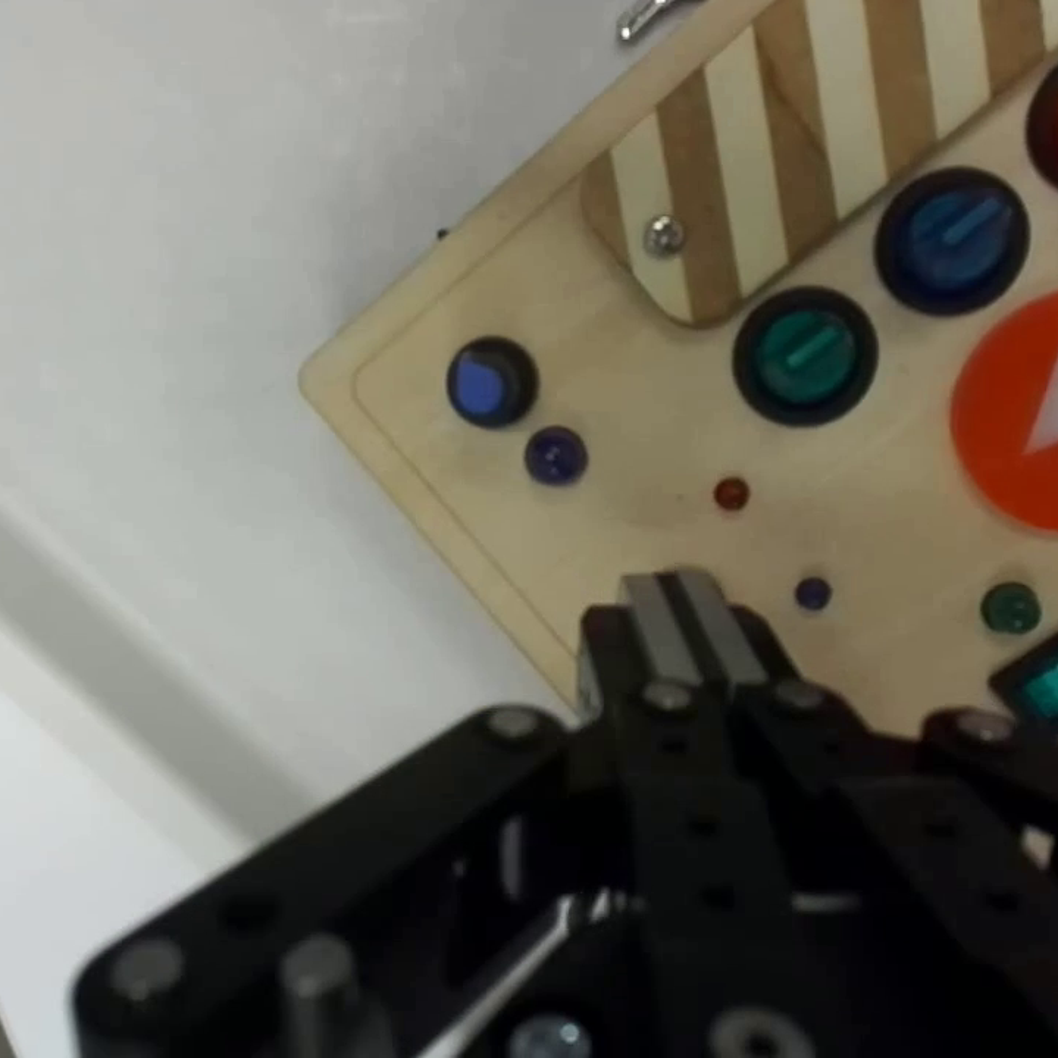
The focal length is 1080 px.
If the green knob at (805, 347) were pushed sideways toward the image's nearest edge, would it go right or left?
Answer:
Right.
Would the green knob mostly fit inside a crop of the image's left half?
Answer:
No.
